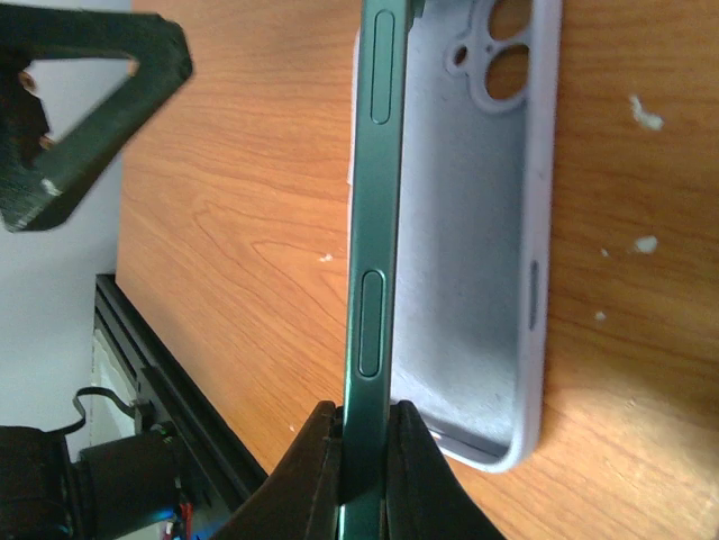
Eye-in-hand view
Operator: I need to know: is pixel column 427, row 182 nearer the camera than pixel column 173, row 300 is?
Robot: Yes
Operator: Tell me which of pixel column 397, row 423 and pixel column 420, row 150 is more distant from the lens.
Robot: pixel column 420, row 150
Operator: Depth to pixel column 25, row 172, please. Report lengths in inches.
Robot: 5.0
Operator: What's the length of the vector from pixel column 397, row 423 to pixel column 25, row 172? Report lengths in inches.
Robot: 5.0
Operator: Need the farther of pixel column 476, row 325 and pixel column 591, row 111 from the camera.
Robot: pixel column 476, row 325
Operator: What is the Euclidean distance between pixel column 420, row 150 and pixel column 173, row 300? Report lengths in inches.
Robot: 10.4
